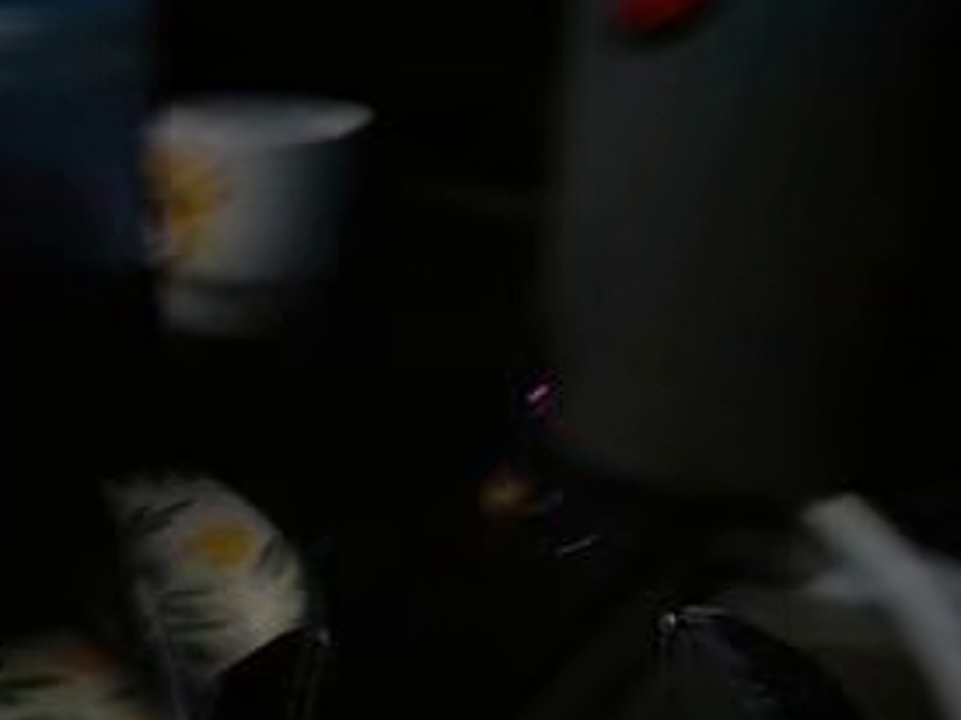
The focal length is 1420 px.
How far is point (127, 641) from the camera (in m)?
0.279
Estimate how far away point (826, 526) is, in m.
0.461
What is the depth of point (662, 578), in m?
0.426
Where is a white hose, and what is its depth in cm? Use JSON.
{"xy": [959, 672], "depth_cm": 41.8}
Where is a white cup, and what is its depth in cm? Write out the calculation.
Position in the image: (249, 173)
Opposite edges: (155, 213), (340, 213)
Span in the image = 340 - 155 = 185 px
True span ≈ 7.3 cm
Depth = focal length * true span / span in the image = 1420 * 7.3 / 185 = 56.0 cm
